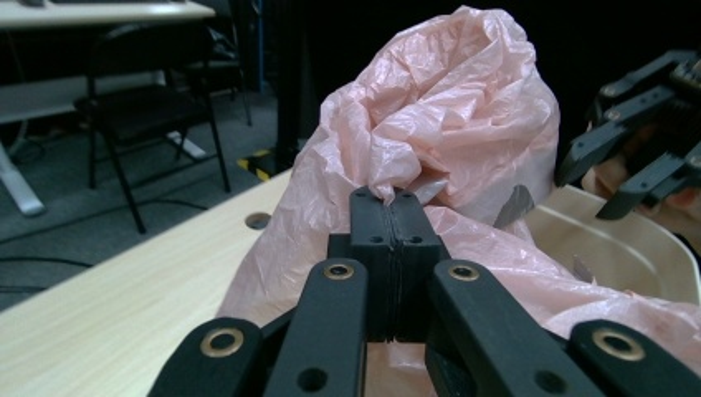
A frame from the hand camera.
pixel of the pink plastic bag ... (438,124)
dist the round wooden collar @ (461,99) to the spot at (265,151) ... Not visible
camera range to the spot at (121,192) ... 1.66 meters
